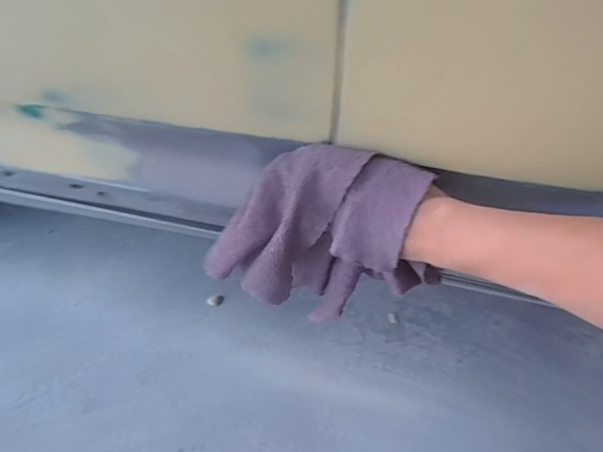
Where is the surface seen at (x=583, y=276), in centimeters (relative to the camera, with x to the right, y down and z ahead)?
(16.1, 2.9, 24.6)

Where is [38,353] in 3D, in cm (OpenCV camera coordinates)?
(-48.0, 23.3, 78.6)

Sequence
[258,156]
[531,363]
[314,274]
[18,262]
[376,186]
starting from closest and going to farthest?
1. [376,186]
2. [258,156]
3. [314,274]
4. [531,363]
5. [18,262]

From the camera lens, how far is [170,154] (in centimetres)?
47.9

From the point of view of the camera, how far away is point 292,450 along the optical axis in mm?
642

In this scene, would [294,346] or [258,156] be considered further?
[294,346]

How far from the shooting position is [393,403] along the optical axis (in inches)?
26.76

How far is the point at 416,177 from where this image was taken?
37.7 cm

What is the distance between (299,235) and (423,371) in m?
0.412

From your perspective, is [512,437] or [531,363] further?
[531,363]

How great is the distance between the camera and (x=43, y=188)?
622 millimetres

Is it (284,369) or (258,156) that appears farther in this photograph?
(284,369)

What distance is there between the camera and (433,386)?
0.694 meters

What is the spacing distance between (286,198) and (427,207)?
140 mm

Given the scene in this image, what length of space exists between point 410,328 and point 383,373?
0.101 meters

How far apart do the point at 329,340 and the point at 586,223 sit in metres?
0.551

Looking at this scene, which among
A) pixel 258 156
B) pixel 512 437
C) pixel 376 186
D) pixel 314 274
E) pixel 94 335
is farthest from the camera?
pixel 94 335

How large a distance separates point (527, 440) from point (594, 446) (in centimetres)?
8.9

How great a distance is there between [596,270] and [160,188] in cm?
44.3

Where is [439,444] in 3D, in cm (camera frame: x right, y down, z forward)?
(20.2, 32.0, 63.2)

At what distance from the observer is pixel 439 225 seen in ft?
1.141

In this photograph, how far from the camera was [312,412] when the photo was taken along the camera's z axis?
67.9 centimetres

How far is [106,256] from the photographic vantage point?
3.123 feet
